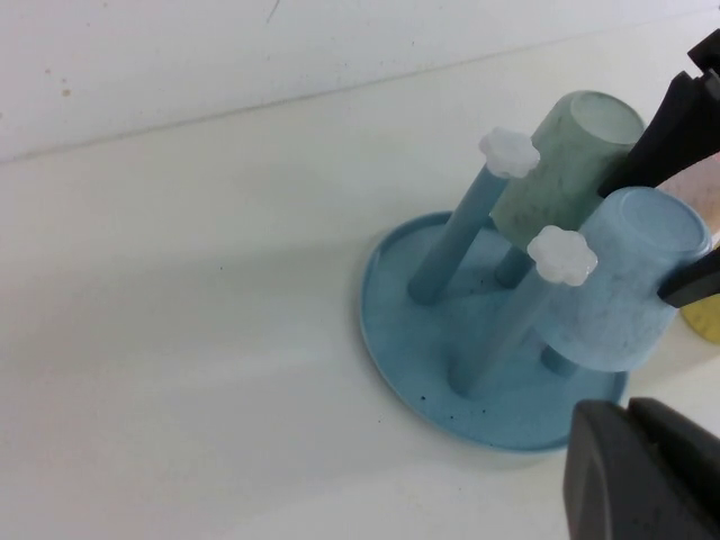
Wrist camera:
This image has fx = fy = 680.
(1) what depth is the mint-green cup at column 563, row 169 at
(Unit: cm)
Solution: 38.0 centimeters
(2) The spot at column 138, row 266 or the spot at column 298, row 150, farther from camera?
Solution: the spot at column 298, row 150
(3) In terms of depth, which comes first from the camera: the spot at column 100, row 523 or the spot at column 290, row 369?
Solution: the spot at column 100, row 523
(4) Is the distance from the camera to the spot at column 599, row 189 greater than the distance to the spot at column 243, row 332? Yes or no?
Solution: no
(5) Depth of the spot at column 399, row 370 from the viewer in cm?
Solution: 44.4 centimeters
